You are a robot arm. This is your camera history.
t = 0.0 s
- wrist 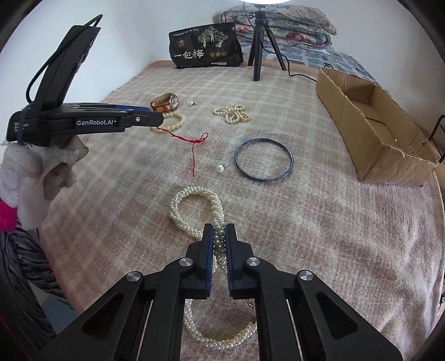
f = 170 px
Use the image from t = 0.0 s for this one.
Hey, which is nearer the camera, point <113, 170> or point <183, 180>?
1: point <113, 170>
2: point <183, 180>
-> 2
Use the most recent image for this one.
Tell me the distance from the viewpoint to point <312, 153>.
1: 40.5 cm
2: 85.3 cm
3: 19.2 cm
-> 3
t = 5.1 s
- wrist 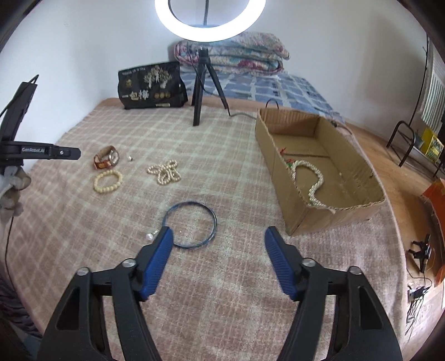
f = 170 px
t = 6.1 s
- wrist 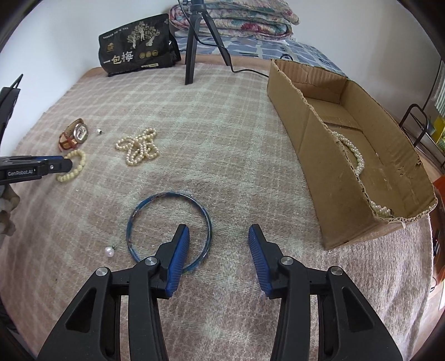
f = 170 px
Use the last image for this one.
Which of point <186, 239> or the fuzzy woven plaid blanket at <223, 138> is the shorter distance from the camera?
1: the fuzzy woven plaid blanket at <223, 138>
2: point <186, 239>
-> 2
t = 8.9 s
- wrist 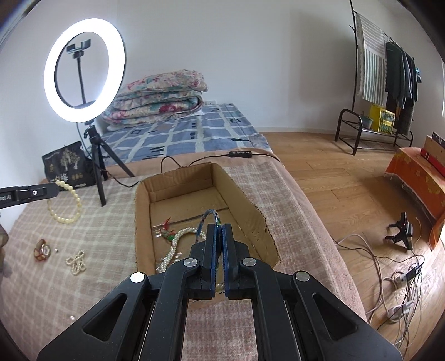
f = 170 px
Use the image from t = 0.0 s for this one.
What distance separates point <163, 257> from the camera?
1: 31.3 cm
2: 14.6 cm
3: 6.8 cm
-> 2
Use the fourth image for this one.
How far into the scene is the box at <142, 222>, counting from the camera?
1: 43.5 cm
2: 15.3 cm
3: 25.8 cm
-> 3
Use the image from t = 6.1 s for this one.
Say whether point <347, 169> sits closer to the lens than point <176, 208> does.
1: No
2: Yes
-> 2
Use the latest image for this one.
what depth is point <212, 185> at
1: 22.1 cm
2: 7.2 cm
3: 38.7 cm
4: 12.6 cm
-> 3
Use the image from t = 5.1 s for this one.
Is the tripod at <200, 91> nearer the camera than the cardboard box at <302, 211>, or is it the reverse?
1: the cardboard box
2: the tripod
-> 1
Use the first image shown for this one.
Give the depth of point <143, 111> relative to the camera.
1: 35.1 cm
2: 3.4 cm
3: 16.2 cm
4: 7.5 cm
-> 3
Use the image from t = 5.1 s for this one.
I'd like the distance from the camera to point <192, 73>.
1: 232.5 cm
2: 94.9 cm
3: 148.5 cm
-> 2
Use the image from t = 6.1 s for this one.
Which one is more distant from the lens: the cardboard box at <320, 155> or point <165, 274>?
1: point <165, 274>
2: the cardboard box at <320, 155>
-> 2
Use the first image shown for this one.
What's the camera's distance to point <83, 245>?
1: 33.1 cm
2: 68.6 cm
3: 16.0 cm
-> 3
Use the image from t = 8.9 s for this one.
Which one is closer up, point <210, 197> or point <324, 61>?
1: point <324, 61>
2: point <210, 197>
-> 2
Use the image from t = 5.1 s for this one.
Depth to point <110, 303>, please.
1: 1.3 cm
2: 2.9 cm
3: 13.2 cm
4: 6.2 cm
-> 3
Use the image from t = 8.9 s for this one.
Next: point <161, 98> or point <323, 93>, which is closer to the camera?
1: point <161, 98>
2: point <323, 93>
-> 1
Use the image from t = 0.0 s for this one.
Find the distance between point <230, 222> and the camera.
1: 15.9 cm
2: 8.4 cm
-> 1
